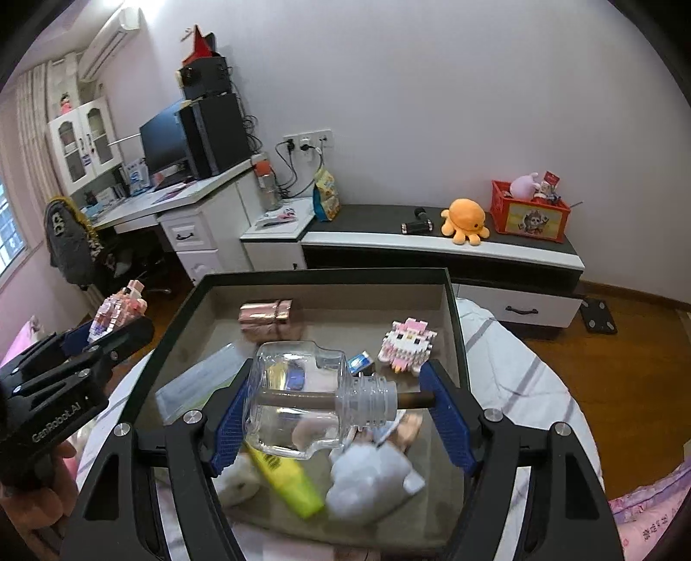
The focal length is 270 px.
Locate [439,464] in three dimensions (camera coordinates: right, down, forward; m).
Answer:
(0.073, 0.125, 0.159)

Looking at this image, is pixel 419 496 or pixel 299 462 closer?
pixel 419 496

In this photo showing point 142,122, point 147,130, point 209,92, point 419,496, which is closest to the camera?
point 419,496

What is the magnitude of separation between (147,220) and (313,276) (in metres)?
1.21

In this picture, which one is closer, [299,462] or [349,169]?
[299,462]

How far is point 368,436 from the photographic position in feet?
0.52

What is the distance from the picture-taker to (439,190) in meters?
1.09

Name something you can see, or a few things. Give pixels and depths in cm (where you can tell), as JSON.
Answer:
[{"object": "rose-gold can", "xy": [265, 313], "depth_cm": 24.9}, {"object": "bed", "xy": [518, 371], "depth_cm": 20.1}, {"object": "yellow-green tube", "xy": [287, 477], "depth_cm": 15.5}, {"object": "white plush", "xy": [366, 479], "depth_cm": 12.2}, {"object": "dark-rimmed box", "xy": [319, 275], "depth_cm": 27.2}, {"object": "clear glass bottle", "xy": [311, 399]}]

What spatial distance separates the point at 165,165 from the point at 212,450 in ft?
5.72

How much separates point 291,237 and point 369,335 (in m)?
0.86

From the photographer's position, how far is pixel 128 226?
3.528 feet

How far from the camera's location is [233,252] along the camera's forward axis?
1114 mm

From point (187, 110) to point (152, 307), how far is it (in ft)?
4.56

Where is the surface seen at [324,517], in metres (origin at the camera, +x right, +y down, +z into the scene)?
(-0.011, 0.158, 0.142)

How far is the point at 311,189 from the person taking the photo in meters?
1.27

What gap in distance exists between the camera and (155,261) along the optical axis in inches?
57.73

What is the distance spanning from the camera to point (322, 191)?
3.571ft

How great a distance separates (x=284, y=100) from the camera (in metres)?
0.98
